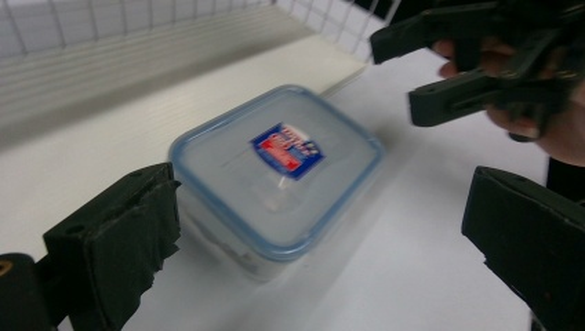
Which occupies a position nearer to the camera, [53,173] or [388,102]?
[53,173]

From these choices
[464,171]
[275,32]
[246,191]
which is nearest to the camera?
[246,191]

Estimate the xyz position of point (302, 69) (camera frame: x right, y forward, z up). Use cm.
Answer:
(1.2, 31.2, 10.0)

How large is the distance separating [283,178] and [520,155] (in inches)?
13.36

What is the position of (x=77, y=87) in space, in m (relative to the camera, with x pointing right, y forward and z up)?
(-0.152, 0.212, 0.055)

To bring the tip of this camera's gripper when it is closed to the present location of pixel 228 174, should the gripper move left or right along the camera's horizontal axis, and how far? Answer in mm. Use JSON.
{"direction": "left", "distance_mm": 43}

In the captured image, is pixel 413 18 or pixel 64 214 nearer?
pixel 64 214

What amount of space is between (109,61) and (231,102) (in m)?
0.101

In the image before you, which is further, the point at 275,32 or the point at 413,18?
the point at 275,32

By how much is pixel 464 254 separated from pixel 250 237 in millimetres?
184

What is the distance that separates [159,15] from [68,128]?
0.158 metres

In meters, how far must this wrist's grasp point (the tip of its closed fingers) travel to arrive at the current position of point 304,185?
0.053

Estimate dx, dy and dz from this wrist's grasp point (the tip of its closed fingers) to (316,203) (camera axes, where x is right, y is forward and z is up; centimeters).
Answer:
(0.3, 4.8, -1.4)

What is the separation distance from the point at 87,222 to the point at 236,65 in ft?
0.811

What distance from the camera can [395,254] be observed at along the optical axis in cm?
21.3

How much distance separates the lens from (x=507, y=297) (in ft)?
0.708

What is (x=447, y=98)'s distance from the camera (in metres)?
0.158

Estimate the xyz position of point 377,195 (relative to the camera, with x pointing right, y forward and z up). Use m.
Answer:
(0.071, 0.246, -0.025)

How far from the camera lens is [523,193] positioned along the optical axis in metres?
0.073

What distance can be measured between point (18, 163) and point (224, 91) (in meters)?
0.144

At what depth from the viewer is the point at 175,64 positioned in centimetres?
25.9

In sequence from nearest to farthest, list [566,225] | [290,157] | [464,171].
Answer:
[566,225]
[290,157]
[464,171]

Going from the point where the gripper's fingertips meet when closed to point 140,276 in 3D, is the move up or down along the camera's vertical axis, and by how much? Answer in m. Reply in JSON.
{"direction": "down", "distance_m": 0.021}

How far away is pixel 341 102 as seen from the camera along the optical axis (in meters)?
0.319

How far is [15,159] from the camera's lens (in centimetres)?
16.6

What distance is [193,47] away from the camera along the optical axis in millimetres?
281

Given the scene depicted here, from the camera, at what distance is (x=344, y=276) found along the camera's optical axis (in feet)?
0.628
